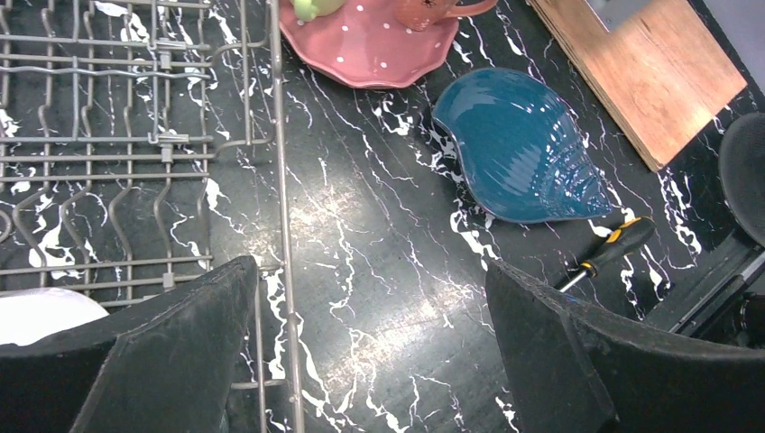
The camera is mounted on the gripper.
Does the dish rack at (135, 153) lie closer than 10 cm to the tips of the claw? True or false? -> false
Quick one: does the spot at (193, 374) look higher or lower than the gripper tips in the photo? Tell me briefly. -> The spot at (193, 374) is lower in the photo.
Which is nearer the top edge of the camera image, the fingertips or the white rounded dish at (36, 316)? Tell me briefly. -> The fingertips are closer to the top edge than the white rounded dish at (36, 316).
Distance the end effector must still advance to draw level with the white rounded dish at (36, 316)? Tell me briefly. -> Around 2.7 cm to go.
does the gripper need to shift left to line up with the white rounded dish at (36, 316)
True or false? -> true
